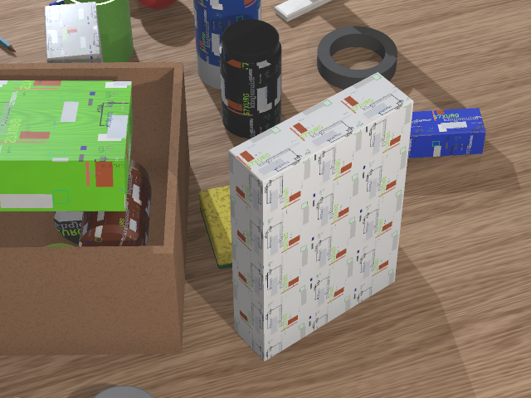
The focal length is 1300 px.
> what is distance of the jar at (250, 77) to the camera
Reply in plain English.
Roughly 5.3 ft from the viewpoint.
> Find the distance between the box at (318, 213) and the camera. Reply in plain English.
Somewhere near 4.4 ft.
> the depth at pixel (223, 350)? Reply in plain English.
Somewhere near 4.8 ft.
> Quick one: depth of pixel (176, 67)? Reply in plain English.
About 5.0 ft from the camera.
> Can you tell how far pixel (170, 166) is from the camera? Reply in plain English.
Approximately 4.6 ft.
